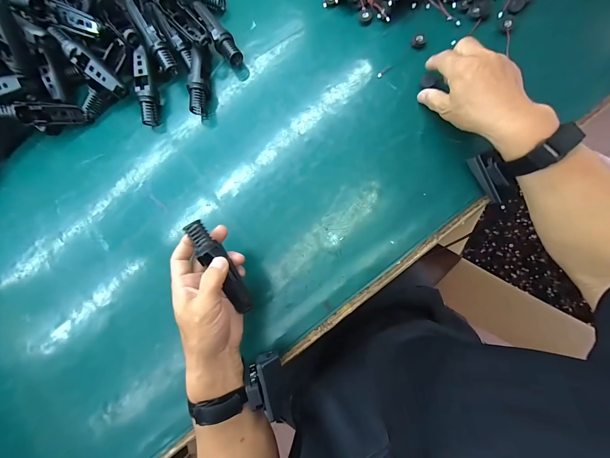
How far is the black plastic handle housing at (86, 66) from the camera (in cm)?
39.2
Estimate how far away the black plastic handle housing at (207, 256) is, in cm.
31.2
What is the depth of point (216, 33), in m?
0.401
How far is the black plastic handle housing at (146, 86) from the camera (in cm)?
40.9
